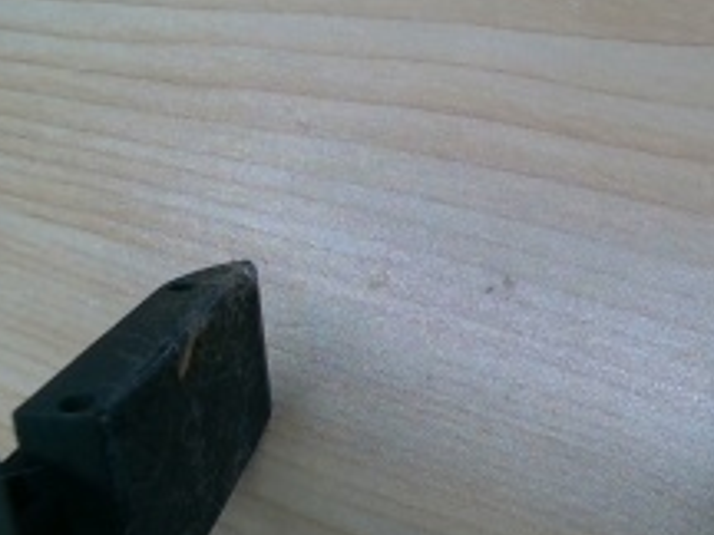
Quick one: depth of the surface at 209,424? It's 7.4 centimetres away.
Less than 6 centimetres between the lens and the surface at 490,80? Nope.
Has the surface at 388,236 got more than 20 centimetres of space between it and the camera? Nope.
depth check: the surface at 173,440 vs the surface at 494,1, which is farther Probably the surface at 494,1.
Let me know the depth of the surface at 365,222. Roughly 11.8 centimetres from the viewpoint.
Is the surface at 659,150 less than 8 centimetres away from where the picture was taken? Nope.
